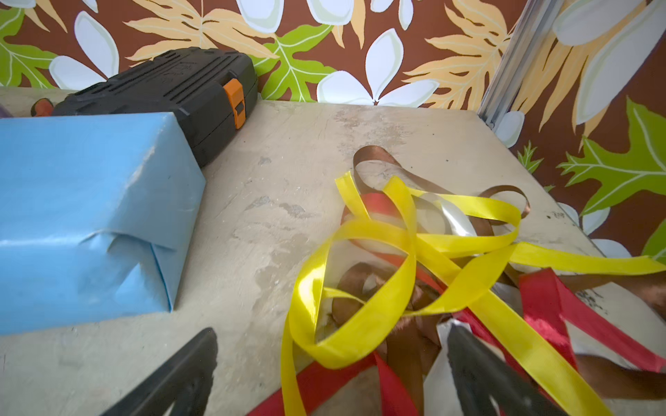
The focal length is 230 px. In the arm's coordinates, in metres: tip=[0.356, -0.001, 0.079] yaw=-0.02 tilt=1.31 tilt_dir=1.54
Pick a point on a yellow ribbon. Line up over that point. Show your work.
Yellow ribbon: at (361, 334)
Going straight down, the gripper lands at: (327, 385)
Gap right in the picture ≈ 0.018 m
Gap up in the picture ≈ 0.015 m
Picture right, in the arm's axes = (cos(yaw), sin(yaw)) = (cos(-0.02), sin(-0.02)) = (1.000, -0.020)
Picture up, in the arm's axes = (-sin(yaw), cos(yaw)) = (0.020, 1.000)
Move = gap right × picture right + gap up × picture up = 0.018 × (1.000, -0.020) + 0.015 × (0.020, 1.000) = (0.018, 0.015) m
Target = tip + move = (0.356, -0.001) + (0.018, 0.015) = (0.374, 0.014) m
Distance to move = √(0.018² + 0.015²) = 0.023 m
Already lined up (within 0.02 m)? 0.023 ≥ 0.02, so no
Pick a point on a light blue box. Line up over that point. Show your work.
Light blue box: at (102, 182)
Going straight down, the gripper lands at: (327, 385)
Gap right in the picture ≈ -0.135 m
Gap up in the picture ≈ 0.070 m
Picture right, in the arm's axes = (cos(yaw), sin(yaw)) = (cos(-0.02), sin(-0.02)) = (1.000, -0.020)
Picture up, in the arm's axes = (-sin(yaw), cos(yaw)) = (0.020, 1.000)
Move = gap right × picture right + gap up × picture up = -0.135 × (1.000, -0.020) + 0.070 × (0.020, 1.000) = (-0.134, 0.073) m
Target = tip + move = (0.356, -0.001) + (-0.134, 0.073) = (0.222, 0.072) m
Distance to move = √((-0.134)² + 0.073²) = 0.153 m
Already lined up (within 0.02 m)? 0.153 ≥ 0.02, so no
